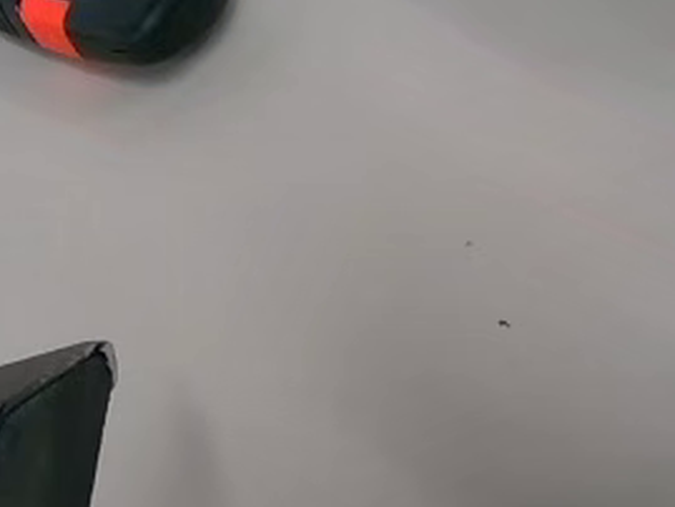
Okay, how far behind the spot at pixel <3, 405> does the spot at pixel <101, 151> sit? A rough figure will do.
85 mm
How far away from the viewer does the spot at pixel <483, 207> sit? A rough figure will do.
131 mm
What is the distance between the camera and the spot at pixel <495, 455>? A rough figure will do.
110 mm
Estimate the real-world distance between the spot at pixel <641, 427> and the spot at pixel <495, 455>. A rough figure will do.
16 mm
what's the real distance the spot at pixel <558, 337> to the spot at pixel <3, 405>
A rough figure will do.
66 mm
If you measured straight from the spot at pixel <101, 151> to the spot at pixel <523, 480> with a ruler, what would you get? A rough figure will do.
90 mm
